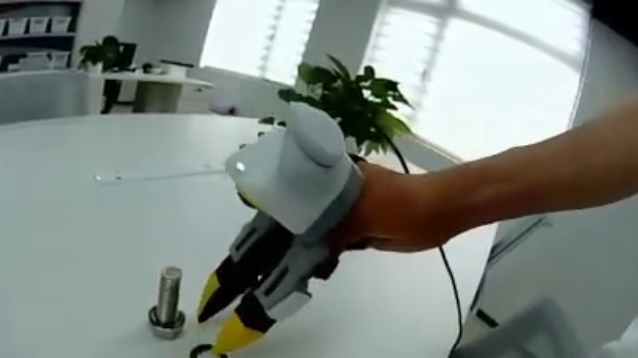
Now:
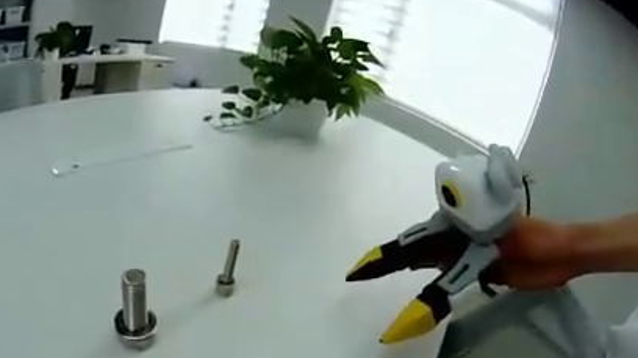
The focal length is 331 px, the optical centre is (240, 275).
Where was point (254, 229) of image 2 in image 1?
hidden
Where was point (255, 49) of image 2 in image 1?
[293, 82]
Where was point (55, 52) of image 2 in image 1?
[98, 66]
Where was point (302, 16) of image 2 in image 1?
[338, 53]
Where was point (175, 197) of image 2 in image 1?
[209, 216]
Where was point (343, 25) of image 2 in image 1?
[377, 63]
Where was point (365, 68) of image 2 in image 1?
[394, 107]
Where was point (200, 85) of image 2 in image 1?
[238, 113]
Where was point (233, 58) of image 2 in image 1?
[271, 89]
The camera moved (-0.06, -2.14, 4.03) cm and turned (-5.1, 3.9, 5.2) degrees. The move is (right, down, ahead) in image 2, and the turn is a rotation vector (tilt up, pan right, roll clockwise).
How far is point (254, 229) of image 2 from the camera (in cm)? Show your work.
In image 1: hidden, so can't triangulate
Depth by eye ≈ 45.1 cm
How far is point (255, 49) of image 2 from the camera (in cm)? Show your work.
In image 1: (293, 82)
Lens distortion: too large to triangulate
Depth by eye ≈ 265.2 cm
